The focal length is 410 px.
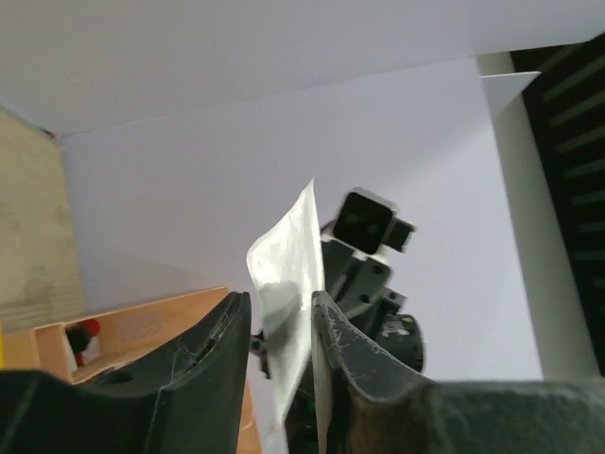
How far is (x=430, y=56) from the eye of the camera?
0.86 m

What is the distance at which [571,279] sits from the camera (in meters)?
2.15

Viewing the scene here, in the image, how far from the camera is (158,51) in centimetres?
63.2

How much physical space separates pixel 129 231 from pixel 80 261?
0.361ft

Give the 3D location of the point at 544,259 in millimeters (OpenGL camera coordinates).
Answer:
(1298, -175, -2171)

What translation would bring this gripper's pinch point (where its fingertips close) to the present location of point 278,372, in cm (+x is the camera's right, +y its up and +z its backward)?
(-0.1, -2.8, -0.4)

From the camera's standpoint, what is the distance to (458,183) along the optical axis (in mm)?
864

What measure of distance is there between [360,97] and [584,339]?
2018mm

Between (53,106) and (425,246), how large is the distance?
75.5cm

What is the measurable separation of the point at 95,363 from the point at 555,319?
87.75 inches

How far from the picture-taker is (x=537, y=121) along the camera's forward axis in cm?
231.1

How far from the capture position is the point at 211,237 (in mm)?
822

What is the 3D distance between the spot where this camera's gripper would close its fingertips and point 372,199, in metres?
0.18

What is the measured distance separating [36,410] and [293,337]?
0.12 m

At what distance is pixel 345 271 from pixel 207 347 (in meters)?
0.19

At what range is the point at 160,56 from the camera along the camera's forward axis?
648 mm

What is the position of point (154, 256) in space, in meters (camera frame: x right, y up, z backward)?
(-0.297, -0.060, -0.811)

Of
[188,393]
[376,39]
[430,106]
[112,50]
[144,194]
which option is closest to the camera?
[188,393]

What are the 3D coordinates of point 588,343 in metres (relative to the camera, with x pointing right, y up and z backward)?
(1.496, -0.610, -2.102)

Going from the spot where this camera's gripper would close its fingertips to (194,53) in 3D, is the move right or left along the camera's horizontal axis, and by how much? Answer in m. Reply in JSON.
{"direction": "left", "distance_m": 0.168}

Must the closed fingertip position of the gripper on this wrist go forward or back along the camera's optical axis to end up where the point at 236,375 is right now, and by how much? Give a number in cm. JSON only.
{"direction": "back", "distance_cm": 3.6}

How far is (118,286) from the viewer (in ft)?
2.62

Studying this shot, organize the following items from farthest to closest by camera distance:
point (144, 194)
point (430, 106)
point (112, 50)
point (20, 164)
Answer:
1. point (430, 106)
2. point (144, 194)
3. point (20, 164)
4. point (112, 50)

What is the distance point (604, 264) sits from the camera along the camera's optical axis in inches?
79.42

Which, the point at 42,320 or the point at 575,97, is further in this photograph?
the point at 575,97

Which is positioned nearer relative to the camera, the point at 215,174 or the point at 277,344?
the point at 277,344

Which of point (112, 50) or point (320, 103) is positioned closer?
point (112, 50)
